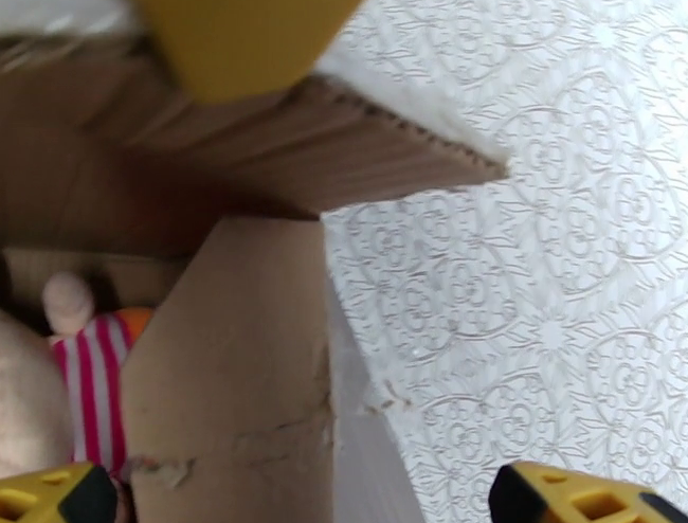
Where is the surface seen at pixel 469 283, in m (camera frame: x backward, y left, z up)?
(-0.467, -0.135, -0.023)

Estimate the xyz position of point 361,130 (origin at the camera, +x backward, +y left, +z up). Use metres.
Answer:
(-0.067, -0.003, 0.020)

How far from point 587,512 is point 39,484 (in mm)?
116

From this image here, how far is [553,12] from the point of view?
1.246 ft

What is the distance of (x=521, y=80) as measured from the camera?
0.41m

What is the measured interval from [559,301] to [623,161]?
160 mm

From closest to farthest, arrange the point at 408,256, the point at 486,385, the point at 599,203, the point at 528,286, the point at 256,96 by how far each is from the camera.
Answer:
1. the point at 256,96
2. the point at 599,203
3. the point at 528,286
4. the point at 486,385
5. the point at 408,256

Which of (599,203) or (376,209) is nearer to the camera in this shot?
(599,203)

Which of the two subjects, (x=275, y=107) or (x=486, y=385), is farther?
(x=486, y=385)

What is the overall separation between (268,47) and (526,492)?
0.09 meters

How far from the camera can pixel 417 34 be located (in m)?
0.47

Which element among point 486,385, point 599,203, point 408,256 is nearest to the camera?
point 599,203

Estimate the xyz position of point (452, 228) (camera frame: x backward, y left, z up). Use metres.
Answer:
(-0.473, -0.118, 0.036)

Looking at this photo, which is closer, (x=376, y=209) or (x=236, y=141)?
(x=236, y=141)

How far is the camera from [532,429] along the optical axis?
0.43 metres

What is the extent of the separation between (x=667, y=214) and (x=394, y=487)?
0.42 metres

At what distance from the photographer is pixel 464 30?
439 millimetres

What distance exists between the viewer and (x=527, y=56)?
40.5cm

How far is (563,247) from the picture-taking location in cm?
40.9

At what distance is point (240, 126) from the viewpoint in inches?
2.47

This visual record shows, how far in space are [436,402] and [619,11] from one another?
49.7 cm

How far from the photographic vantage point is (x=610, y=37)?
0.35m

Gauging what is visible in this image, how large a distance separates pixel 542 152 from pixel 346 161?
1.322 feet
